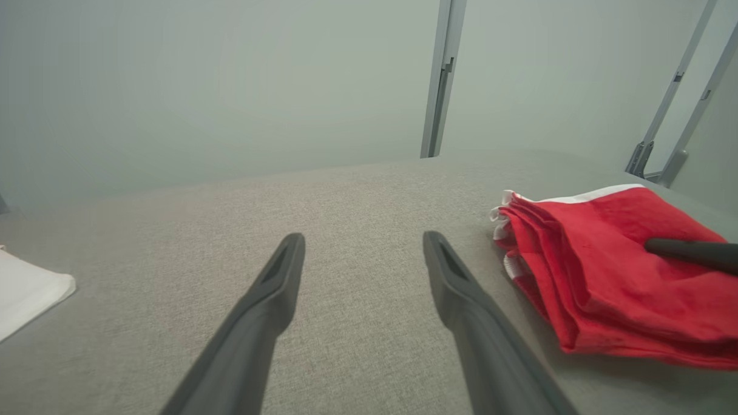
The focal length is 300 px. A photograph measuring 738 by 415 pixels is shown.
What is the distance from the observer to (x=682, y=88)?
3.285 ft

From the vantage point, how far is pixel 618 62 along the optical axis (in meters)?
0.920

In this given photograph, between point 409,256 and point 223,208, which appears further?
point 223,208

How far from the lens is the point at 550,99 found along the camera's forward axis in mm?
911

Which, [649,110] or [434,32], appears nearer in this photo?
[434,32]

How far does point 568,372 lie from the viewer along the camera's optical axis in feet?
0.622

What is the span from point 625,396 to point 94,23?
81.8 cm

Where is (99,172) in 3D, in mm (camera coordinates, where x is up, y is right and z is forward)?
(71, -552, 597)

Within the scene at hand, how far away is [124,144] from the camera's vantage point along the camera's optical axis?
23.17 inches

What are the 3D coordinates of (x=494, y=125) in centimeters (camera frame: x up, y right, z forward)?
(24.3, 37.4, 89.3)

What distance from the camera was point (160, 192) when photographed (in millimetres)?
382

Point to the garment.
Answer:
(612, 279)

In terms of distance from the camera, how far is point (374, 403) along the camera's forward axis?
16.8 centimetres

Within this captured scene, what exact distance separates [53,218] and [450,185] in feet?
1.551

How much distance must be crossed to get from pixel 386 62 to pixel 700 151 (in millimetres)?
1170

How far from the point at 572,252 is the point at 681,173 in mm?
1364

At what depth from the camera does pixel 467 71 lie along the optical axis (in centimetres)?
77.4

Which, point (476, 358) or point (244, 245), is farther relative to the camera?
point (244, 245)
